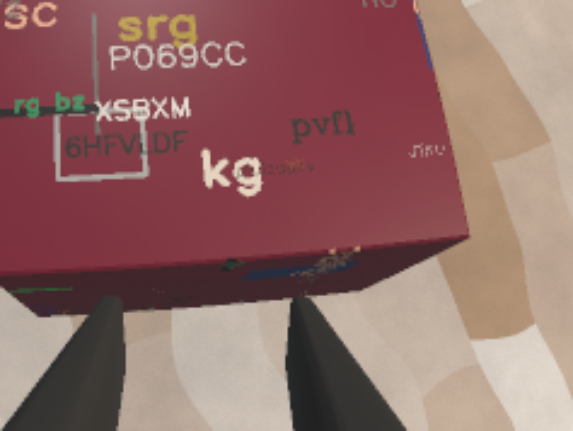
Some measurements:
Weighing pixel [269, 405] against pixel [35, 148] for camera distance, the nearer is pixel [35, 148].
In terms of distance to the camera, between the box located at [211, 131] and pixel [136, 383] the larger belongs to pixel [136, 383].
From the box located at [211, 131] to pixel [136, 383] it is 112 mm.
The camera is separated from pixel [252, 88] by 171 mm.
